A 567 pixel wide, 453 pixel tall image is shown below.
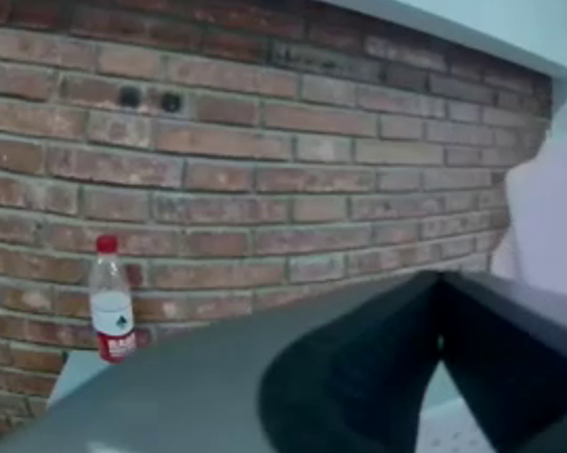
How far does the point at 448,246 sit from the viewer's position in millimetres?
739

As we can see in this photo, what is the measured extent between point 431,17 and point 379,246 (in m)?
0.505

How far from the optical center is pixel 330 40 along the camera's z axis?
573 mm

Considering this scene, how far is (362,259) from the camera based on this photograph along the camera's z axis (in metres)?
0.696

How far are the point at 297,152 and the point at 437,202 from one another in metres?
0.360

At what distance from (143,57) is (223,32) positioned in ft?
0.481

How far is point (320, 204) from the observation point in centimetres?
65.1

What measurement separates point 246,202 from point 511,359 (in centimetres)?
57.4

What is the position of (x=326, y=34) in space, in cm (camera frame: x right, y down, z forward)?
(6.1, -37.8, 56.8)

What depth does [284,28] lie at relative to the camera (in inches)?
21.79

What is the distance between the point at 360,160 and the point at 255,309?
1.180 ft

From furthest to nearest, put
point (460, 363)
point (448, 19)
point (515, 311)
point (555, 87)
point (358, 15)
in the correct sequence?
point (555, 87) > point (358, 15) > point (448, 19) > point (460, 363) > point (515, 311)

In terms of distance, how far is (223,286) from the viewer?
2.135 ft

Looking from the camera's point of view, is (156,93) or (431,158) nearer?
(156,93)

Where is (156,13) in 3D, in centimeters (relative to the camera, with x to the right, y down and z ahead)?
(-25.6, -34.4, 51.5)

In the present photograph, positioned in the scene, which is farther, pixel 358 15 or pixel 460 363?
pixel 358 15

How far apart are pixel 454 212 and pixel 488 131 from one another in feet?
0.819

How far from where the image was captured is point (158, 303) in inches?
25.02

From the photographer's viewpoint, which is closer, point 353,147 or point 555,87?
point 353,147

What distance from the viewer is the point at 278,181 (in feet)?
2.052

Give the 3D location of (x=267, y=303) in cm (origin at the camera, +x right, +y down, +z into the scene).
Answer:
(-3.3, 14.8, 67.5)

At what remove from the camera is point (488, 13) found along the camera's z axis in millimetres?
474

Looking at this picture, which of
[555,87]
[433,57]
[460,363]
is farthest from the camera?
[555,87]
